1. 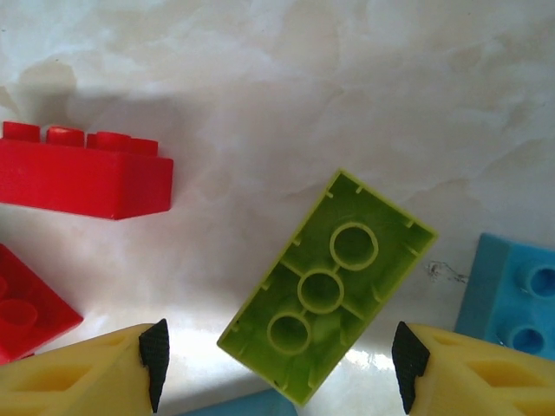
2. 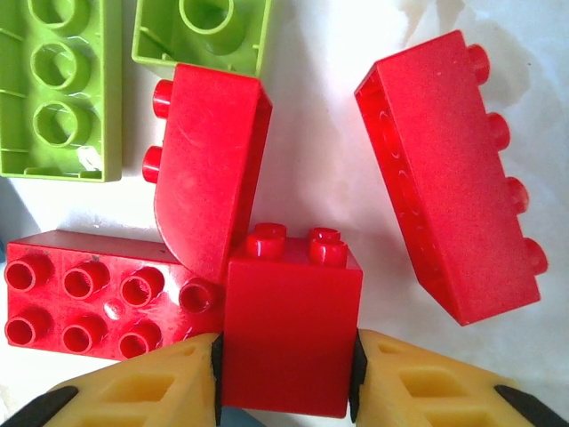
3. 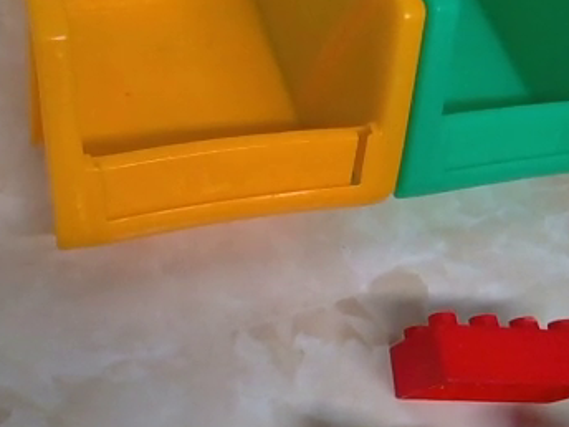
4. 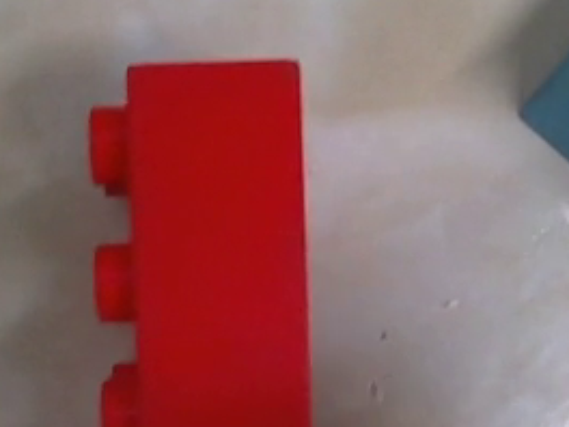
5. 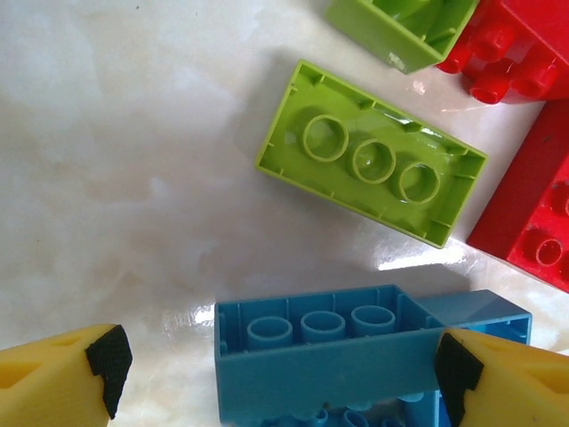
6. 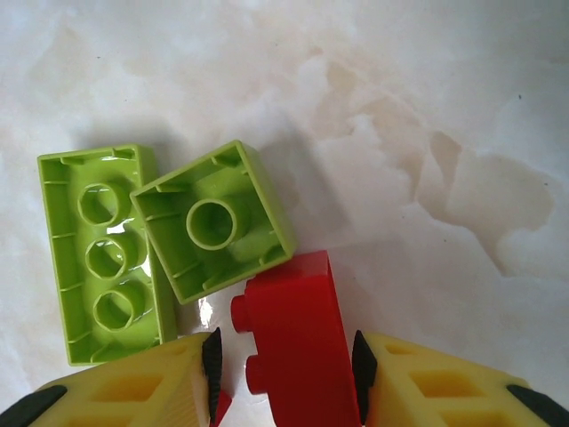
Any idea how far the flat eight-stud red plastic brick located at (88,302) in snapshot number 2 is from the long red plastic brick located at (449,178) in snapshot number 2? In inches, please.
Approx. 4.0 inches
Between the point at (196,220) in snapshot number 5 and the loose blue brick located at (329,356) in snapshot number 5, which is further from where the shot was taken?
The point at (196,220) in snapshot number 5
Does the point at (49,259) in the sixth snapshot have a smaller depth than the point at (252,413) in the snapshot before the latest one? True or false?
False
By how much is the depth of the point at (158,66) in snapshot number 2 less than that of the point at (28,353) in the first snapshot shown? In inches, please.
1.1 inches
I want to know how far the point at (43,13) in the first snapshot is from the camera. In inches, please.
Approx. 5.0 inches
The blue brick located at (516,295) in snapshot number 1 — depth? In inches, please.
Approx. 3.5 inches
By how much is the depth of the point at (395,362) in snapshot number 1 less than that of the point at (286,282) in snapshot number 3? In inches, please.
6.0 inches
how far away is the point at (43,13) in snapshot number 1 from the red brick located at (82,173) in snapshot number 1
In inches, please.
Approx. 3.1 inches
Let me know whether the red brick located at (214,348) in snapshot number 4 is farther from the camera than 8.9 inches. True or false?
False
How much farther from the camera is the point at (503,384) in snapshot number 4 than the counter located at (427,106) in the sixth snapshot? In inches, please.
1.1 inches
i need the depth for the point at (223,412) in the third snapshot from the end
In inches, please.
Approx. 3.6 inches
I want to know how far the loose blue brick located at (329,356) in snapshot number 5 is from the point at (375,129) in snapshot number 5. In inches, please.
Approx. 2.6 inches
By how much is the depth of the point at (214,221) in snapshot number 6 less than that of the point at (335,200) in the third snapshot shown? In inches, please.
5.4 inches
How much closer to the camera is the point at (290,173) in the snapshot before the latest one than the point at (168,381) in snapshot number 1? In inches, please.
1.1 inches
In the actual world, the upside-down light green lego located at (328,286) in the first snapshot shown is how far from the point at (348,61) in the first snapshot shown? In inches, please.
Approx. 2.8 inches
